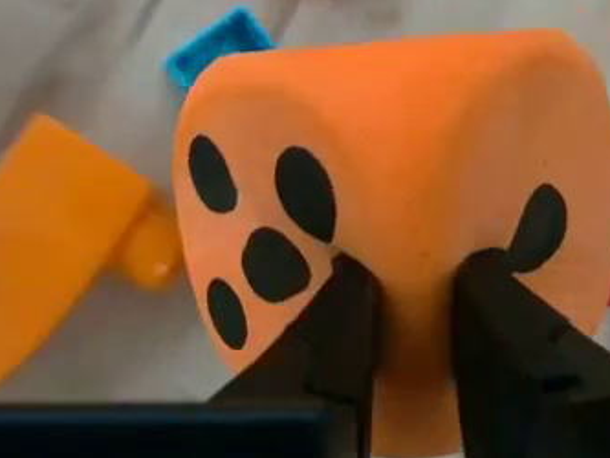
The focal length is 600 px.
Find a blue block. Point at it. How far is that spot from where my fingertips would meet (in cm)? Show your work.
Where the fingertips would meet: at (403, 275), depth: about 11.0 cm
Blue block: at (235, 35), depth: about 19.3 cm
Forward = object depth - fingertip depth = 19.3 - 11.0 = 8.3 cm
Right of the fingertips: about -4.7 cm
Down from the fingertips: about -6.3 cm
Straight-line distance = sqrt(forward^2 + right^2 + down^2) = sqrt(8.3^2 + (-4.7)^2 + (-6.3)^2) = 11.4 cm
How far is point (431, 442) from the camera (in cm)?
9.0
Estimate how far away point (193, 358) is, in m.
0.201
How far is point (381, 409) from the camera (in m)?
0.088
